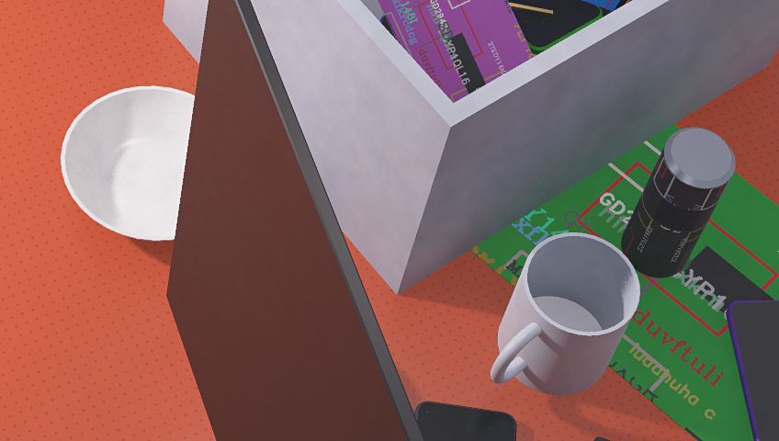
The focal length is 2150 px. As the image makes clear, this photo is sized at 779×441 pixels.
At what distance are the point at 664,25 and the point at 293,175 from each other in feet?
1.75

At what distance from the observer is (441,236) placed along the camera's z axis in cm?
156.6

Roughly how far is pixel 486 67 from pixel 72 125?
1.027 feet

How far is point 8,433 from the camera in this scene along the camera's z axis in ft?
4.88

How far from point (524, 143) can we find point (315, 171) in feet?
1.60

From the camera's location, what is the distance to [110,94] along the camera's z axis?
1.61 m

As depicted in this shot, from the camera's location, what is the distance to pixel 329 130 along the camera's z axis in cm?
155.9

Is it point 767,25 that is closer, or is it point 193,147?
point 193,147

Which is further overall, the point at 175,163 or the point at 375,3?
the point at 375,3

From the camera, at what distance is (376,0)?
174.2cm

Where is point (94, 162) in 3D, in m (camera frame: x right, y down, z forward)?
(-0.221, -0.044, 1.608)

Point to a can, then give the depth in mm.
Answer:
[677,201], 1554 mm

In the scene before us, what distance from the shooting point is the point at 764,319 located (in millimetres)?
1629

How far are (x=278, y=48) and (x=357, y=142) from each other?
0.312ft

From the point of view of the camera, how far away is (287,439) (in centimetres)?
120.3

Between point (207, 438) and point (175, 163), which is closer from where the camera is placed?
point (207, 438)

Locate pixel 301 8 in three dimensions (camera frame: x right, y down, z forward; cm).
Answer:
(-6.1, -14.8, 150.4)

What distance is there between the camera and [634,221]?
63.57 inches
